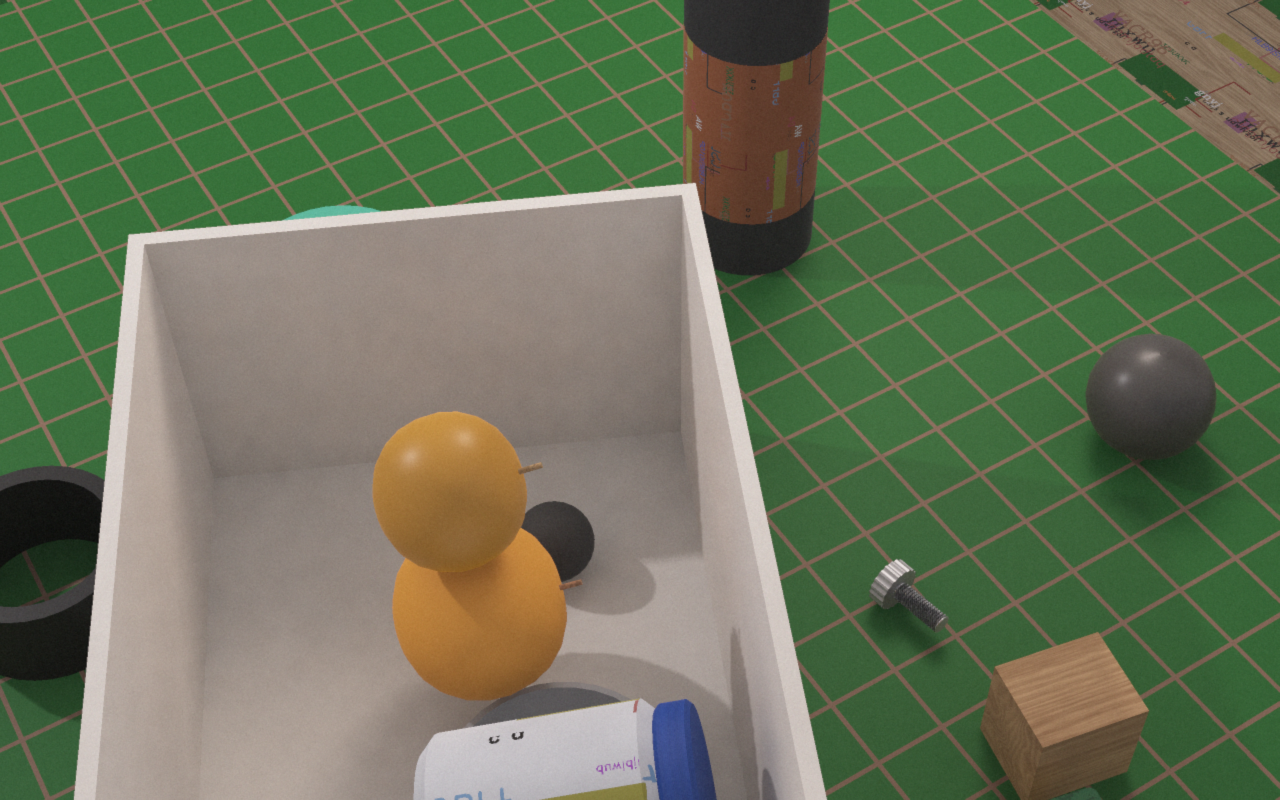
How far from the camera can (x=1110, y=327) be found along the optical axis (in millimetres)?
1013

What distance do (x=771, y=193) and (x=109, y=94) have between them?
1.478ft

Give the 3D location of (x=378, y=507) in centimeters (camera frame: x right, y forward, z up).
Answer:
(-10.8, 74.7, -4.4)

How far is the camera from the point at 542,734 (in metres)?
0.704

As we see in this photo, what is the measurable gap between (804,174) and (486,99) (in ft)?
0.818

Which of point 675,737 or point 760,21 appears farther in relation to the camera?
point 760,21

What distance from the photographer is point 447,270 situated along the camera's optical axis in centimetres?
85.6

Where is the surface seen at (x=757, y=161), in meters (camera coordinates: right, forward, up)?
(0.063, 0.980, 0.129)

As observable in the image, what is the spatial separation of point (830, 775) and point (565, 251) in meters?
0.272

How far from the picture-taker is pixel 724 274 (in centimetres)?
104.5

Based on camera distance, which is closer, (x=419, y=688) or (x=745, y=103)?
(x=419, y=688)

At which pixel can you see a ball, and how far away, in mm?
(562, 535), 871 mm

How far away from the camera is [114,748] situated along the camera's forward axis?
0.669 meters

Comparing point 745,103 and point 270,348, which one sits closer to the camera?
point 270,348

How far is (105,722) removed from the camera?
65.9 centimetres

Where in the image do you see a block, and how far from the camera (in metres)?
[1062, 718], 0.786 metres

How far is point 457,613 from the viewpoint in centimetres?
77.4

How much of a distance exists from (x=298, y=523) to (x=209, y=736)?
0.417ft

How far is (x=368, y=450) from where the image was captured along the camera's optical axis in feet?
3.097
